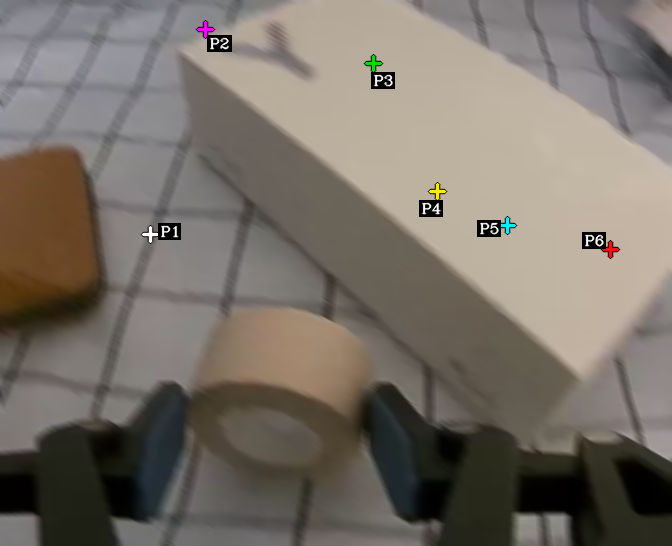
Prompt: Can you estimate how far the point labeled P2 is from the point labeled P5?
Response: 21.7 cm

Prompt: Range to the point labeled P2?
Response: 31.6 cm

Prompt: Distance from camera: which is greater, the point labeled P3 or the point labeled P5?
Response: The point labeled P3

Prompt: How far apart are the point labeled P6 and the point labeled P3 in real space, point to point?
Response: 10.2 cm

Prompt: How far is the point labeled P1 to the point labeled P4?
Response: 11.1 cm

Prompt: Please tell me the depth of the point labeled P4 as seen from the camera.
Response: 17.9 cm

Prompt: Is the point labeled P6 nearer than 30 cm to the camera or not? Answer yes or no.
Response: Yes

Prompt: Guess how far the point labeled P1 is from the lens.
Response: 23.2 cm

